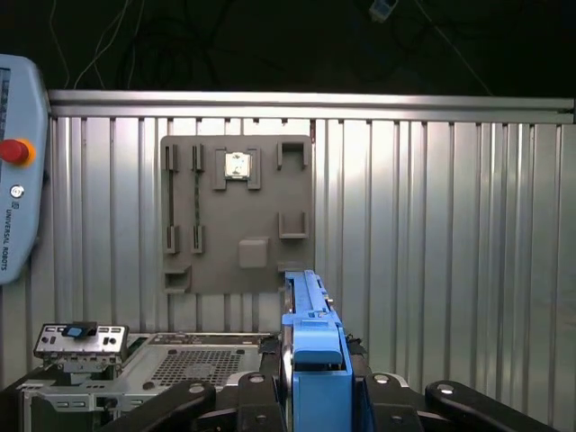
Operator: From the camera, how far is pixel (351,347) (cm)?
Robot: Roughly 14.7 cm from the viewpoint.
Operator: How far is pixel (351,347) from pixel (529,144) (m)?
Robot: 0.512 m or so.
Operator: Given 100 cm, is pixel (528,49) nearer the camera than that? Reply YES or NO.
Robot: NO
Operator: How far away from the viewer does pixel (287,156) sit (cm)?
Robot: I'd say 48.8 cm.
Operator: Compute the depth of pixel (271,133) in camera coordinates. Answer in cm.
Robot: Roughly 49.5 cm.
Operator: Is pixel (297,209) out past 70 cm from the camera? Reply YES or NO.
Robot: NO
